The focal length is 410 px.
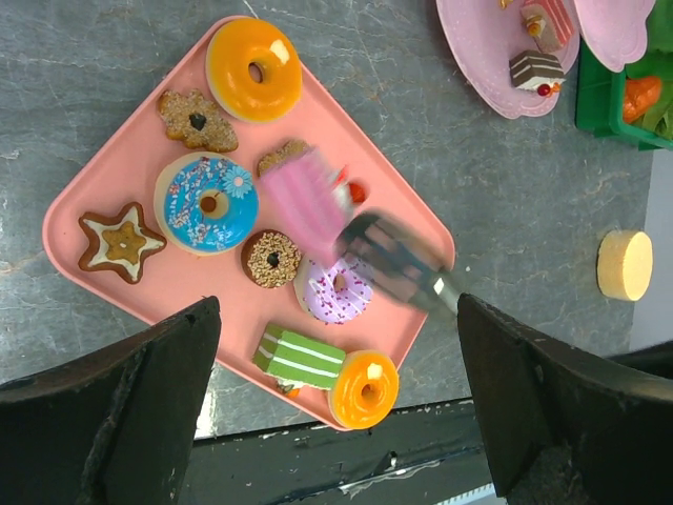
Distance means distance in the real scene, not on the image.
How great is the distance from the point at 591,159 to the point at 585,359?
0.63 metres

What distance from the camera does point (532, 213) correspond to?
0.53 meters

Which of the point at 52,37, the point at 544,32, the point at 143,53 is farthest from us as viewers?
the point at 544,32

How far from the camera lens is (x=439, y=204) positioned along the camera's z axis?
0.43 metres

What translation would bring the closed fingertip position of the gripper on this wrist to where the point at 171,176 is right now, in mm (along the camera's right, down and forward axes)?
(-106, -68, 110)

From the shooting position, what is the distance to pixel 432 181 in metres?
0.42

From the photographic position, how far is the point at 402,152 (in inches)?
15.71

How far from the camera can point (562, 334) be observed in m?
0.60

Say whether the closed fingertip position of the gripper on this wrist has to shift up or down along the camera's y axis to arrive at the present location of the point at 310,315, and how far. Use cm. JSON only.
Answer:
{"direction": "down", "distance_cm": 2.9}

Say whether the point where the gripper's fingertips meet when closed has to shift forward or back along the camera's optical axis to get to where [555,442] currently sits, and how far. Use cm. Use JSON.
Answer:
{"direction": "back", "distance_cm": 7.0}

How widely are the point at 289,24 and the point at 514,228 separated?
350 mm

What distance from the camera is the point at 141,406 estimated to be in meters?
0.09

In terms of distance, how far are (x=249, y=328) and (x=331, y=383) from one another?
0.08m

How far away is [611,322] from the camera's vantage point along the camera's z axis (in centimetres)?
68.1

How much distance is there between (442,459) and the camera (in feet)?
1.51

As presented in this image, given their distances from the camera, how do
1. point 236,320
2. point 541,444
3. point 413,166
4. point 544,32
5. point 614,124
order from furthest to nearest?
1. point 614,124
2. point 544,32
3. point 413,166
4. point 236,320
5. point 541,444

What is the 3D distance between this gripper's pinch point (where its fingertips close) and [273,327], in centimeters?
18.4

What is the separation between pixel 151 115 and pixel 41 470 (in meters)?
0.25

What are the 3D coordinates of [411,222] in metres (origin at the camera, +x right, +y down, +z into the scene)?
(0.068, -0.031, 0.408)

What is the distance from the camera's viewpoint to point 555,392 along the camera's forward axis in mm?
79

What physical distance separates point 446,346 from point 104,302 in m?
0.34

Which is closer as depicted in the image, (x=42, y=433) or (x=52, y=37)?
(x=42, y=433)

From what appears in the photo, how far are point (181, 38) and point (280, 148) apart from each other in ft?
0.33

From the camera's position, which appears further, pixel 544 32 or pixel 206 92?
pixel 544 32

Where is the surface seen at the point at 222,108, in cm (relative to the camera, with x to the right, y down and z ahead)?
(-8.7, -10.4, 29.6)

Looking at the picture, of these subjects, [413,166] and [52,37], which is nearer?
[52,37]

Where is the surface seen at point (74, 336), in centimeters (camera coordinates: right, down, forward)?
(-17.1, 5.2, 26.0)
